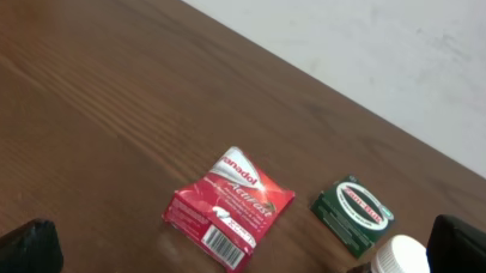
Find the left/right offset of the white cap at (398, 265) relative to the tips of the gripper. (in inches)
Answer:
right by 3.4 inches
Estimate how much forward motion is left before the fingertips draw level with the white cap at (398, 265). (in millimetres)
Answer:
74 millimetres
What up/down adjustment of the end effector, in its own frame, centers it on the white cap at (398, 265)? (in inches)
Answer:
down by 3.7 inches
